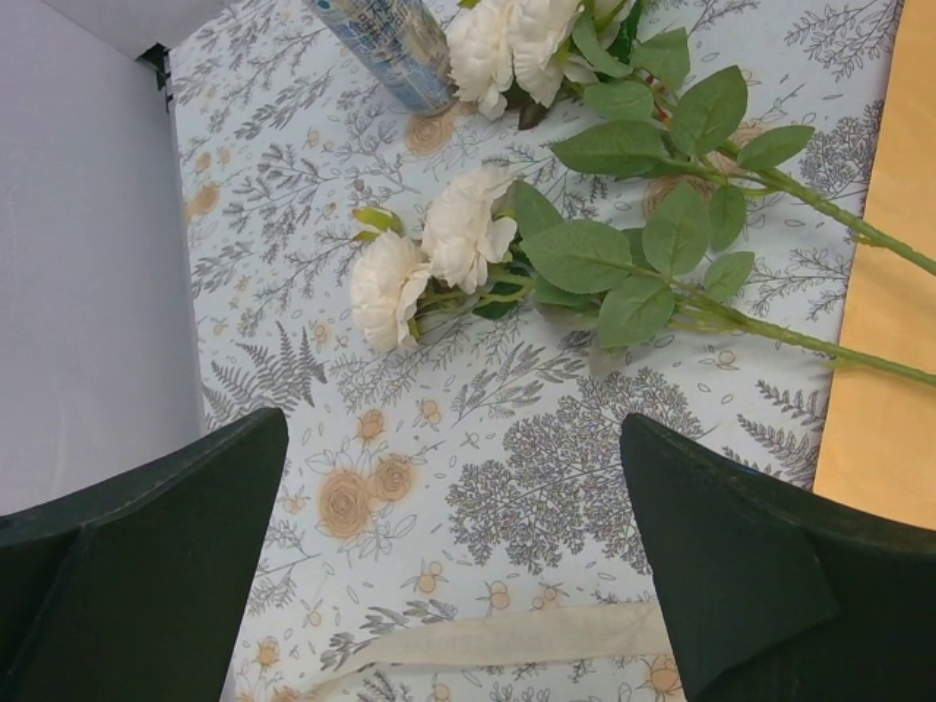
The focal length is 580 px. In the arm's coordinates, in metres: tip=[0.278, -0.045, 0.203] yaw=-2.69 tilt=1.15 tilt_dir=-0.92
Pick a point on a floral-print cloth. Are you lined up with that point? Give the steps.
Floral-print cloth: pixel (556, 468)
Where the gripper would land if lowered straight down: (596, 460)
Error right in the picture ≈ -0.023 m
Error up in the picture ≈ -0.003 m
Picture right, in the arm's axes = (cos(yaw), sin(yaw)) = (cos(-2.69), sin(-2.69)) = (-0.900, -0.436)
Picture up, in the arm's axes = (-sin(yaw), cos(yaw)) = (0.436, -0.900)
Move = error right × picture right + error up × picture up = -0.023 × (-0.900, -0.436) + (-0.003) × (0.436, -0.900) = (0.019, 0.013) m
New position = tip + move = (0.278, -0.045) + (0.019, 0.013) = (0.297, -0.032) m
Distance to move = √(0.019² + 0.013²) = 0.023 m
Lined up (within 0.02 m)? 0.023 ≥ 0.02, so no
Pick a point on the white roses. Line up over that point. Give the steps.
White roses: pixel (439, 249)
Where the gripper would land if lowered straight down: (596, 460)
Error right in the picture ≈ -0.068 m
Error up in the picture ≈ 0.113 m
Picture right, in the arm's axes = (cos(yaw), sin(yaw)) = (cos(-2.69), sin(-2.69)) = (-0.900, -0.436)
Picture up, in the arm's axes = (-sin(yaw), cos(yaw)) = (0.436, -0.900)
Move = error right × picture right + error up × picture up = -0.068 × (-0.900, -0.436) + 0.113 × (0.436, -0.900) = (0.110, -0.072) m
New position = tip + move = (0.278, -0.045) + (0.110, -0.072) = (0.388, -0.117) m
Distance to move = √(0.110² + (-0.072)²) = 0.131 m
Lined up before the move (within 0.02 m)? 0.131 ≥ 0.02, so no
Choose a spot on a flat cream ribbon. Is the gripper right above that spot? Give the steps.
Flat cream ribbon: pixel (497, 636)
Where the gripper would land if lowered straight down: (596, 460)
Error right in the picture ≈ -0.061 m
Error up in the picture ≈ -0.096 m
Picture right, in the arm's axes = (cos(yaw), sin(yaw)) = (cos(-2.69), sin(-2.69)) = (-0.900, -0.436)
Picture up, in the arm's axes = (-sin(yaw), cos(yaw)) = (0.436, -0.900)
Move = error right × picture right + error up × picture up = -0.061 × (-0.900, -0.436) + (-0.096) × (0.436, -0.900) = (0.013, 0.113) m
New position = tip + move = (0.278, -0.045) + (0.013, 0.113) = (0.291, 0.068) m
Distance to move = √(0.013² + 0.113²) = 0.114 m
Lined up (within 0.02 m)? 0.114 ≥ 0.02, so no
